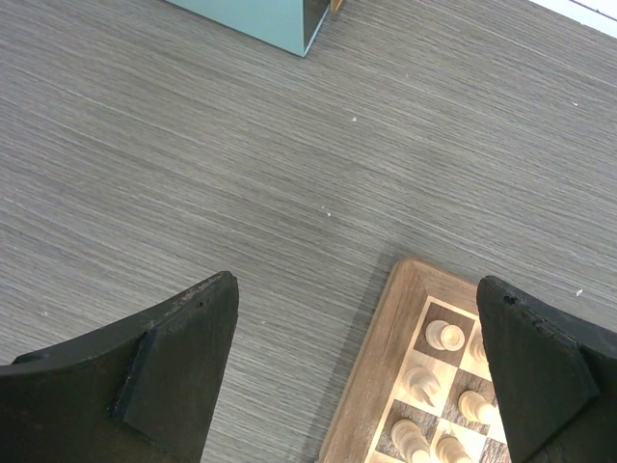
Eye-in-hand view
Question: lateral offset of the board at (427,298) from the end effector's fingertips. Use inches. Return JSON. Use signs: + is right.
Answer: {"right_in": 1.7}

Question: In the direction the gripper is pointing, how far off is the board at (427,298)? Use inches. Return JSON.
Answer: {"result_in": 2.1}

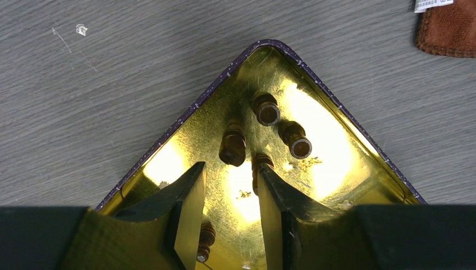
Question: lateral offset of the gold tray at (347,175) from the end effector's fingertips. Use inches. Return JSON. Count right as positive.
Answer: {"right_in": 3.5}

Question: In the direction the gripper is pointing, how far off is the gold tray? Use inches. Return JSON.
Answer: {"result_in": 0.6}

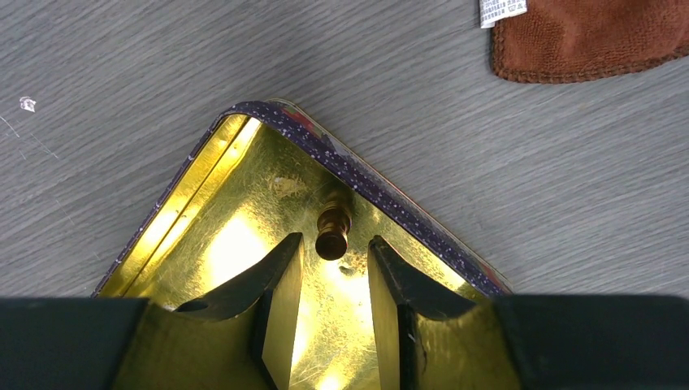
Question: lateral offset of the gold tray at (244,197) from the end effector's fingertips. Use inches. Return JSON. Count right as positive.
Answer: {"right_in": -1.7}

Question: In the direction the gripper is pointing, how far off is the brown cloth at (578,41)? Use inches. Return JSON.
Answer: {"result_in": 2.5}

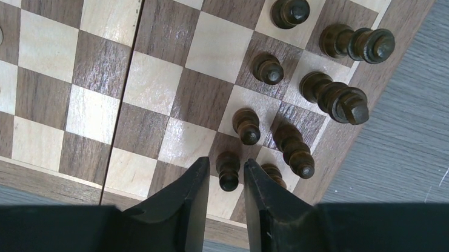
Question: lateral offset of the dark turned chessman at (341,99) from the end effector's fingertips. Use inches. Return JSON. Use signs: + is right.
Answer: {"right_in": 1.9}

